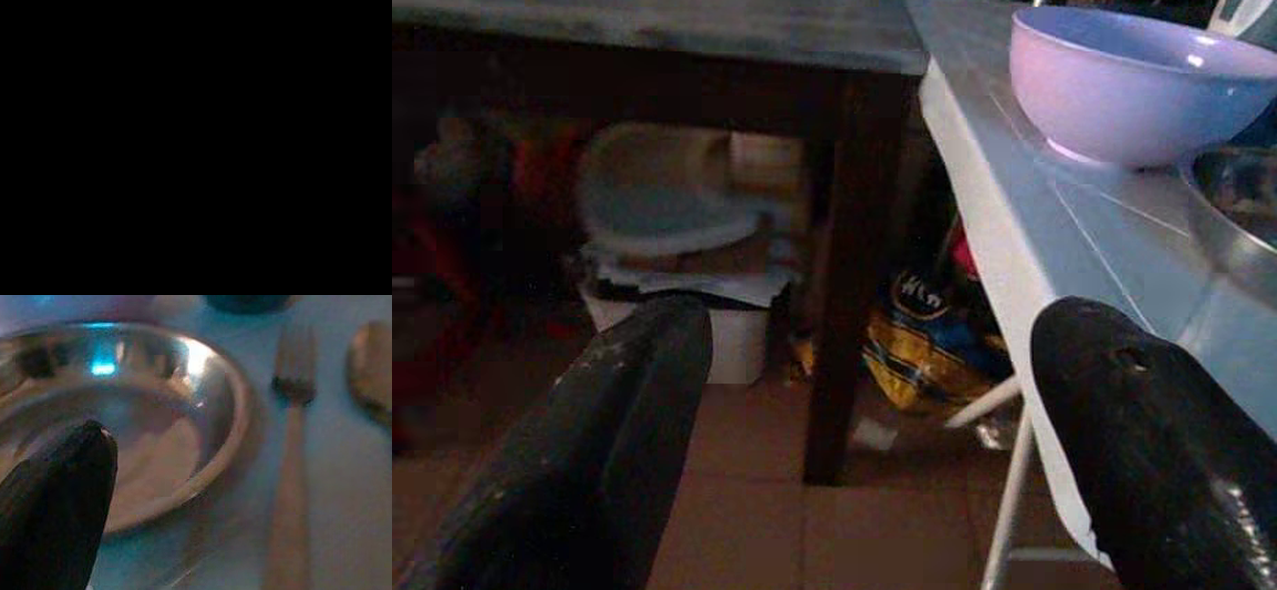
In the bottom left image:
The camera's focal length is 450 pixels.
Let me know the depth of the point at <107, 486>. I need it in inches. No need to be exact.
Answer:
4in
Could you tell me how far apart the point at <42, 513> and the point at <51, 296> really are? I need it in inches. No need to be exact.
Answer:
7in
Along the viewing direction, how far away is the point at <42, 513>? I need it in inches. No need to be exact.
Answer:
3in
